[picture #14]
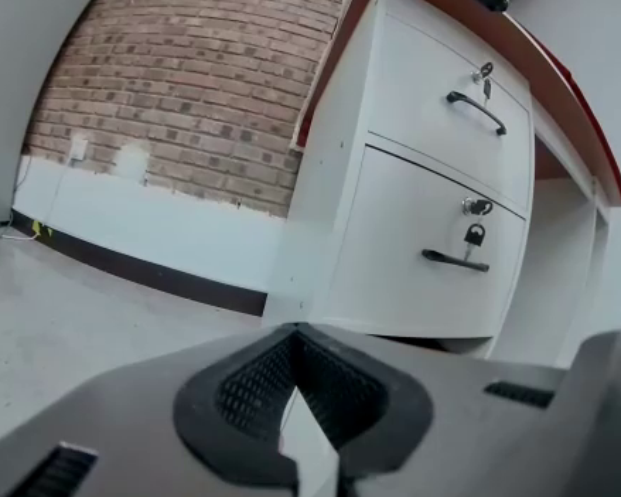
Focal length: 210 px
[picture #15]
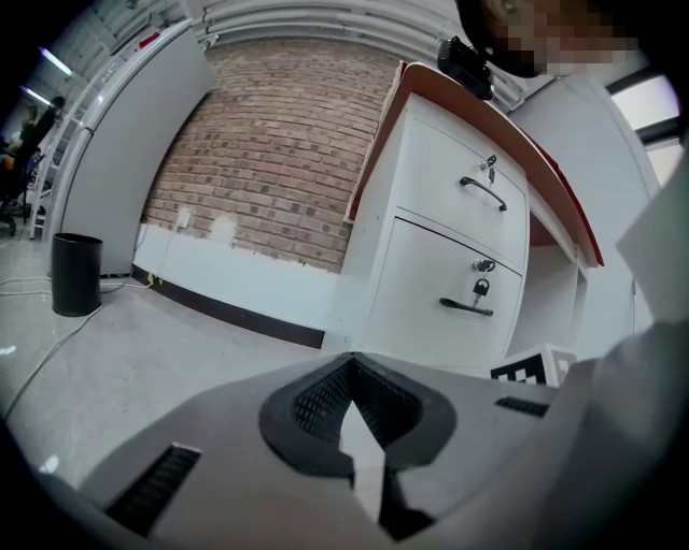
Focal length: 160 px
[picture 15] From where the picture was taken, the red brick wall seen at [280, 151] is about 27.6 inches away.
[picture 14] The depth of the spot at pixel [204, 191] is 26.5 inches.
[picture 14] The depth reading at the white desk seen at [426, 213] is 8.4 inches.
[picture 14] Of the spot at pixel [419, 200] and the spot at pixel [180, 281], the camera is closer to the spot at pixel [419, 200].
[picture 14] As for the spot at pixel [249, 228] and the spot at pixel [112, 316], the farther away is the spot at pixel [249, 228].
